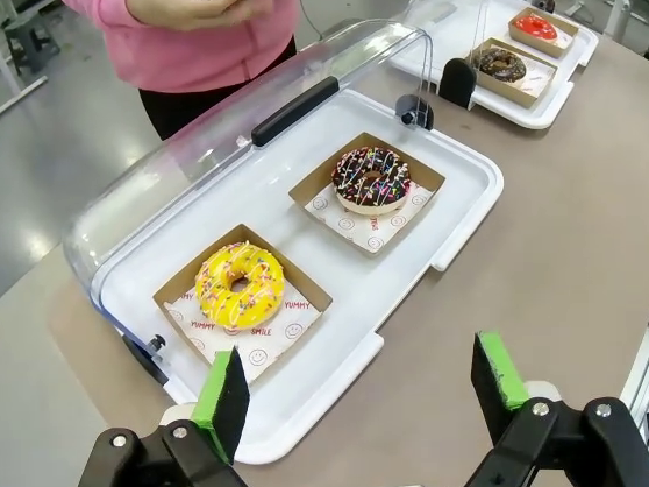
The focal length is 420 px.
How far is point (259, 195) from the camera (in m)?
0.52
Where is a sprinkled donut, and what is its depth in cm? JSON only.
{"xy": [371, 180], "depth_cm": 48.5}
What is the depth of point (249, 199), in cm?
51.8
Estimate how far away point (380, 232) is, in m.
0.49
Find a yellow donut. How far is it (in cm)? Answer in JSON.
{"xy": [242, 309], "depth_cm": 39.8}
